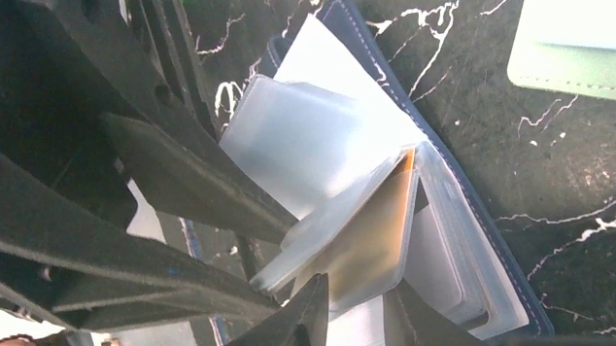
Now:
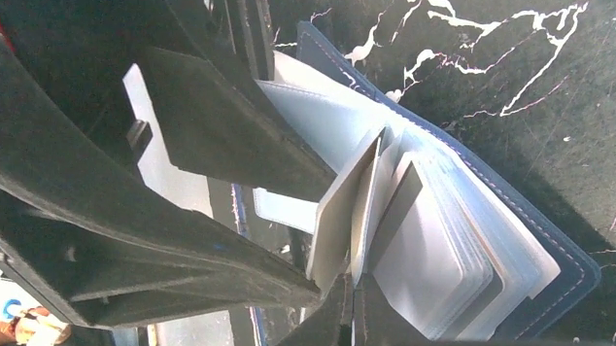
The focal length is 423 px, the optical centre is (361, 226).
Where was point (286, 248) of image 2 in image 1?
[234, 249]
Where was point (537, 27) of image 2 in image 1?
[422, 24]
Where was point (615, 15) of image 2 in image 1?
[481, 10]
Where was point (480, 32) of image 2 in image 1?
[376, 30]
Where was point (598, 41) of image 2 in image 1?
[471, 34]
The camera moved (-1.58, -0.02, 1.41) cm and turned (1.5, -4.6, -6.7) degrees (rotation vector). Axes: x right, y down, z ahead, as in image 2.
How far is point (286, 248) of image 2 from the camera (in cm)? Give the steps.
In image 1: (234, 249)
Lens distortion: small
Corrected for the turn = (234, 249) rotated by (-1.5, 4.6, 6.7) degrees = (268, 247)
Shift in x = 268 - 286 = -18 px
Pixels from centre = 268 - 361 = -93 px
Depth = (focal length * move right - pixels from centre * move ahead) / shift = (423 * (-1.58) - (-93) * 1.41) / (-18) = (-668.34 - (-131.13)) / (-18) = -537.21 / (-18) = 29.8 cm
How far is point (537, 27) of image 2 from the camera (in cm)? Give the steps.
In image 1: (422, 24)
Lens distortion: small
Corrected for the turn = (422, 24) rotated by (-1.5, 4.6, 6.7) degrees = (479, 45)
Shift in x = 479 - 537 = -58 px
Pixels from centre = 479 - 361 = 118 px
Depth = (focal length * move right - pixels from centre * move ahead) / shift = (423 * (-1.58) - 118 * 1.41) / (-58) = (-668.34 - 166.38) / (-58) = -834.72 / (-58) = 14.4 cm
